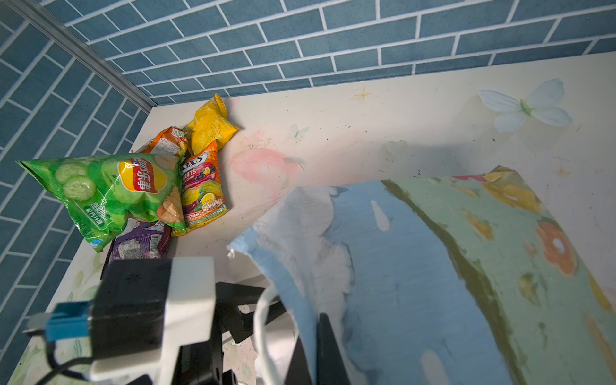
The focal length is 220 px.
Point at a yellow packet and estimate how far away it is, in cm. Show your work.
Pixel: (210, 127)
Endpoints: (195, 112), (223, 145)
Span in the image = sqrt((223 - 195)**2 + (145 - 112)**2) = 43 px
True span ~ 10.2 cm
Distance = focal length * true span / span in the image = 220 * 10.2 / 43 = 52.2 cm
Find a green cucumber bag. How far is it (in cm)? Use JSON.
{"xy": [107, 187], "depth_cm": 34.1}
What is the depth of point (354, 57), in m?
0.42
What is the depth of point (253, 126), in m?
0.49
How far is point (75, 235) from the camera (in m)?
0.56
